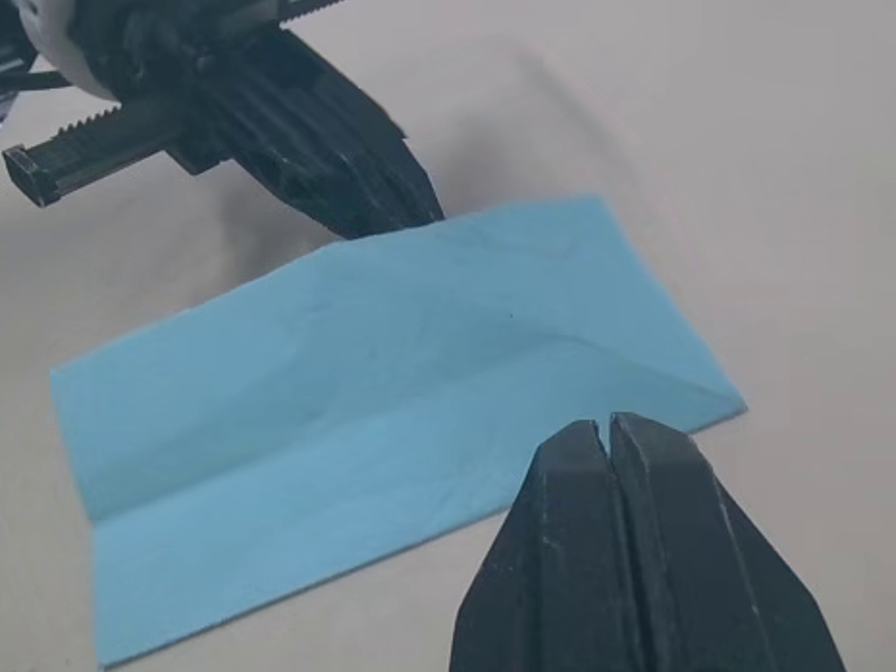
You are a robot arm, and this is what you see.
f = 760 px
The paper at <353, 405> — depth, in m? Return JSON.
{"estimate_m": 0.175}

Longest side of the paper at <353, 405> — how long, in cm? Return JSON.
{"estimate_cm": 14.6}

